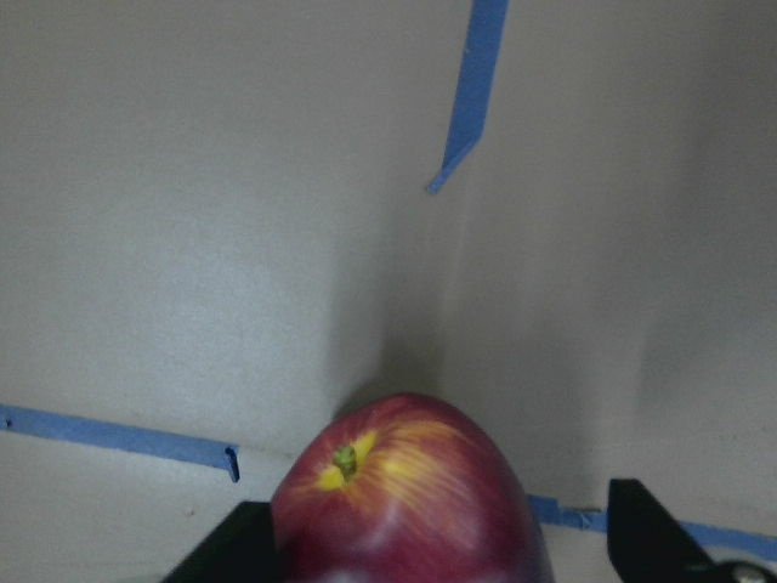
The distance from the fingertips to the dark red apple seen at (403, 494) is 0.03 m.
